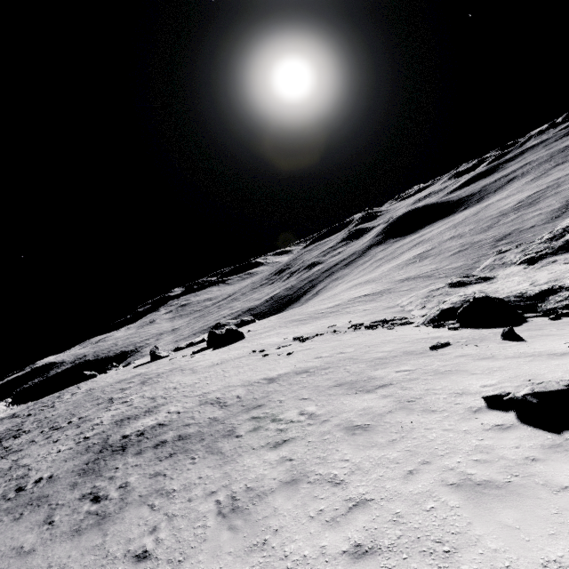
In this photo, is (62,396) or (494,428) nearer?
(494,428)

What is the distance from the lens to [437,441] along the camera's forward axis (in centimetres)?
682

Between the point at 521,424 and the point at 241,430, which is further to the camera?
the point at 241,430

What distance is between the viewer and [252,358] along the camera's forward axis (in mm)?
25250

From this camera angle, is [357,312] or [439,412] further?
[357,312]

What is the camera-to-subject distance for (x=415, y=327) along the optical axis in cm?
2316

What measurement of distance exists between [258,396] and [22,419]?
42.3 meters

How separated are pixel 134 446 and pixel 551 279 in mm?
29824

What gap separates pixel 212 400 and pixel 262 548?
38.3 feet

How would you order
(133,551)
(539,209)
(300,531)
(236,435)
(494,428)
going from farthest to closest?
(539,209)
(236,435)
(133,551)
(494,428)
(300,531)

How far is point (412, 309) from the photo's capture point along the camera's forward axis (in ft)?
105

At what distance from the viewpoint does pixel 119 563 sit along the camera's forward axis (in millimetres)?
7273

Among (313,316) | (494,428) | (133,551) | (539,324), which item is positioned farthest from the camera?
(313,316)

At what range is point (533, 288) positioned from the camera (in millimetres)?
20656

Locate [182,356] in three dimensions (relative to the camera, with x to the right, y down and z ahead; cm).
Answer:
(-1441, 1026, 4028)

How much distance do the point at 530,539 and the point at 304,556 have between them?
3610 millimetres

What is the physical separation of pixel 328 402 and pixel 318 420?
146 centimetres

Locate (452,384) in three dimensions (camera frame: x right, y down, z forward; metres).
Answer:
(5.47, 3.27, 9.29)

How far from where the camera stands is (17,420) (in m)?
38.9

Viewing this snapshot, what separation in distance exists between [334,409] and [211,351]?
30.4 meters

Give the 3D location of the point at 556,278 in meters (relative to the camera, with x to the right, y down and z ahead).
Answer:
(20.15, -0.43, 21.11)

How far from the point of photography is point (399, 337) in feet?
63.0

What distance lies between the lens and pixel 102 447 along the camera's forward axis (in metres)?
16.3
